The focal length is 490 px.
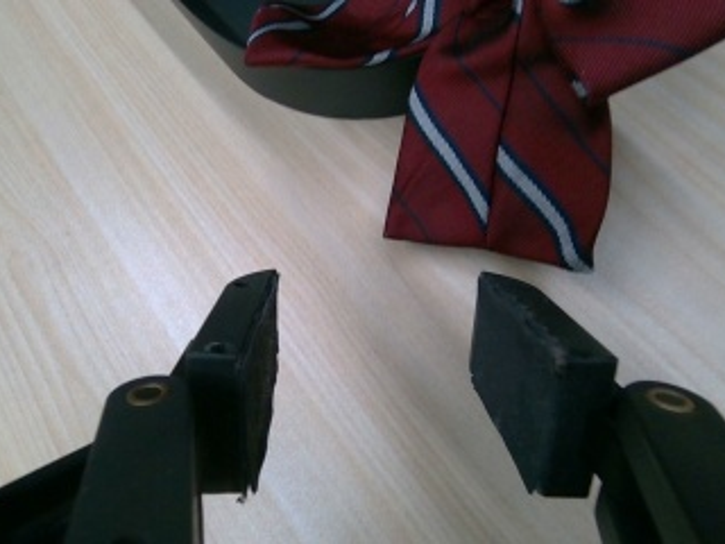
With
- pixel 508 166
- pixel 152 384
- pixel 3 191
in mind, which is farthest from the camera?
pixel 3 191

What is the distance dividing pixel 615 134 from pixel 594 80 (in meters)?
0.069

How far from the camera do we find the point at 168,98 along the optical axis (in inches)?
7.64

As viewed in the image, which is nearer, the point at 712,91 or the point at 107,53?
the point at 712,91

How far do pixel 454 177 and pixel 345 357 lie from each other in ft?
0.213

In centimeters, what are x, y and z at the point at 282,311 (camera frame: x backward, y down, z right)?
(-16.5, 1.3, -2.7)

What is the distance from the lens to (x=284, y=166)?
0.588 ft

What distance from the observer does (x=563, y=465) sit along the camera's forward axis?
7.5 cm

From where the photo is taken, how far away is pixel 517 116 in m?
0.135

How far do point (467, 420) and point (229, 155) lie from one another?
12.5 centimetres

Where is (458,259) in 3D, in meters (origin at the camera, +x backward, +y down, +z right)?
(-0.162, -0.004, 0.031)

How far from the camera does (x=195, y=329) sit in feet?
0.553

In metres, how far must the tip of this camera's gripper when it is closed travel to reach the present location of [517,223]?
0.055

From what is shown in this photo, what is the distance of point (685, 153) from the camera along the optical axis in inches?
6.32

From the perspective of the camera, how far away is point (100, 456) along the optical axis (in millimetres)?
55

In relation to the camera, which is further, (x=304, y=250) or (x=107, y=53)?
(x=107, y=53)

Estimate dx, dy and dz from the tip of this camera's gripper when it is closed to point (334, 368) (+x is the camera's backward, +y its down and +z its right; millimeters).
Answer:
(-46, 24, -10)

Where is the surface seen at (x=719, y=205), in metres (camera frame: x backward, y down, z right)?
(-0.155, -0.020, 0.107)

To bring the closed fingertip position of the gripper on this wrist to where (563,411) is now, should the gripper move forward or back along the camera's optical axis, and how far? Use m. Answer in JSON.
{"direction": "back", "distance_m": 0.041}

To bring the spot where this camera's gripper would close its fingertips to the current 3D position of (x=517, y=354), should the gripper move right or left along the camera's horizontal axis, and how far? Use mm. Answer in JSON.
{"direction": "right", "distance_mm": 24}

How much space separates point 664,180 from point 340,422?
0.414 ft

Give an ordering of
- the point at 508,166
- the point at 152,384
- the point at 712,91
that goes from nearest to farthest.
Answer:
1. the point at 152,384
2. the point at 508,166
3. the point at 712,91

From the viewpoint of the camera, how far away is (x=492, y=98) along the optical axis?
0.449 ft

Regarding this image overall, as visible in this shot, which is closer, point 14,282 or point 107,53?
point 14,282

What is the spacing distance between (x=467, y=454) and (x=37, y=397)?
15.1cm

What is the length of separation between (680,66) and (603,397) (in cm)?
14.6

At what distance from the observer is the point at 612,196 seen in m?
0.160
